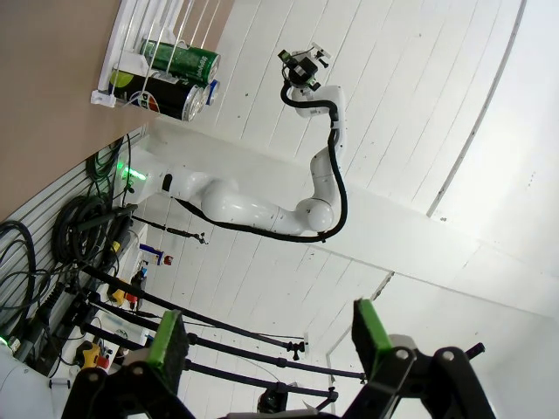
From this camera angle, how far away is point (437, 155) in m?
2.17

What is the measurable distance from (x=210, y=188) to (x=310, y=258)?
1.72 m

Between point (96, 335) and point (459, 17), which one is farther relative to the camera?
point (459, 17)

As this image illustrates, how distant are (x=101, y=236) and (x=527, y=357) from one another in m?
5.28

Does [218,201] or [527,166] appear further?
[527,166]

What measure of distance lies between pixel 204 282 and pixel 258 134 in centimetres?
136.1

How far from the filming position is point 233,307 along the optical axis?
2.80m

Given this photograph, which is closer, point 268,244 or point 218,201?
point 218,201

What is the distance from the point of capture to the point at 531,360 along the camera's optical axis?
10.310 feet

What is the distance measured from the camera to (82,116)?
374 millimetres

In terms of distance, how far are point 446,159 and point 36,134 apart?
8.187 feet

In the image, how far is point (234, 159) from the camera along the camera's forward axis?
2.15 m

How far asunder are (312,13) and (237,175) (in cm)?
122.3

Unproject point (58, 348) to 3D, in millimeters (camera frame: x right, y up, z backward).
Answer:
(-596, -370, -655)

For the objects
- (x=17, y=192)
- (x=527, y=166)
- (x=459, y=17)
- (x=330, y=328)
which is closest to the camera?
(x=17, y=192)

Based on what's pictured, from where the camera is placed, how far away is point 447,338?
3142 mm

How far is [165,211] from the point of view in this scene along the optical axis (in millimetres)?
2303

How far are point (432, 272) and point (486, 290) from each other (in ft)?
2.75

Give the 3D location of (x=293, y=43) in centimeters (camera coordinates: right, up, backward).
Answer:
(10.1, 107.9, -181.3)

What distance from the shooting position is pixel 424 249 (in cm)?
250.2

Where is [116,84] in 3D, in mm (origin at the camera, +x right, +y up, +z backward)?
(-231, 185, -388)

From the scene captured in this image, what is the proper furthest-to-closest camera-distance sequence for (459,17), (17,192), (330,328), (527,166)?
(330,328) > (527,166) > (459,17) > (17,192)

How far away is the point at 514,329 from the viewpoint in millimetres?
3168
